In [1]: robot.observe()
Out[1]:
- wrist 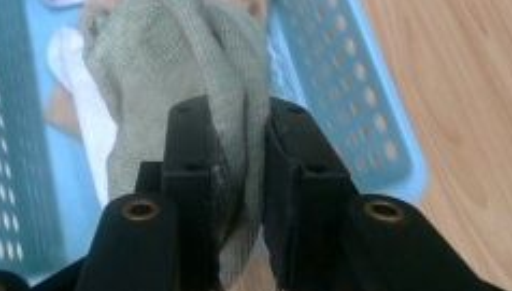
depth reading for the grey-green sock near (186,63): 118 millimeters
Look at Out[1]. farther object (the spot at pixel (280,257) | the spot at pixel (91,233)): The spot at pixel (91,233)
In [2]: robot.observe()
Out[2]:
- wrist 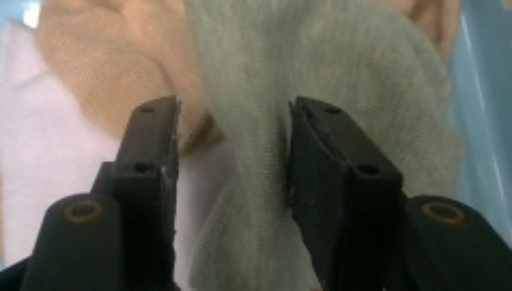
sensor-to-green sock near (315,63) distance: 101 millimeters
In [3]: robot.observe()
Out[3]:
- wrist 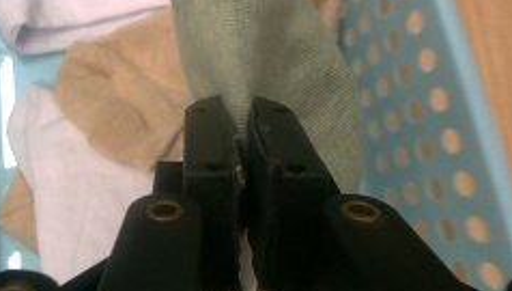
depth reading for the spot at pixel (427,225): 194 millimeters
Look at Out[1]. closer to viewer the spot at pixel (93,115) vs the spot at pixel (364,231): The spot at pixel (364,231)
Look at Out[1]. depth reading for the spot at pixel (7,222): 227 millimeters
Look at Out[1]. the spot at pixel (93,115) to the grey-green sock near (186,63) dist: 163 millimeters
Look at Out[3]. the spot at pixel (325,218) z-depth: 75 millimeters
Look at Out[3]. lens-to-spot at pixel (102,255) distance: 180 millimeters
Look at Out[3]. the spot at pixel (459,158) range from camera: 171 millimeters
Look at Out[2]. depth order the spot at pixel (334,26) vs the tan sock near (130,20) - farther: The tan sock near (130,20)
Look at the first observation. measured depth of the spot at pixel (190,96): 116 millimeters
